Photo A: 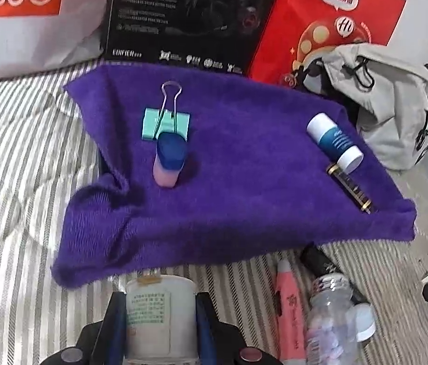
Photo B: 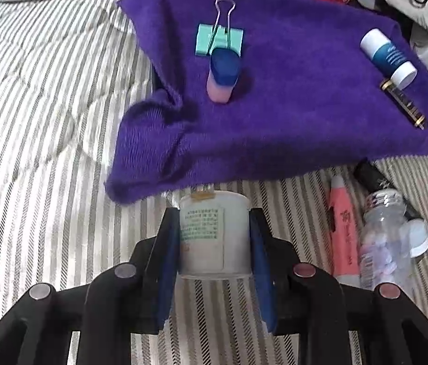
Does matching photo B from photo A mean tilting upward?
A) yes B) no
B

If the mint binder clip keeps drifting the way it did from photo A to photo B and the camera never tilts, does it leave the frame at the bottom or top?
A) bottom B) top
B

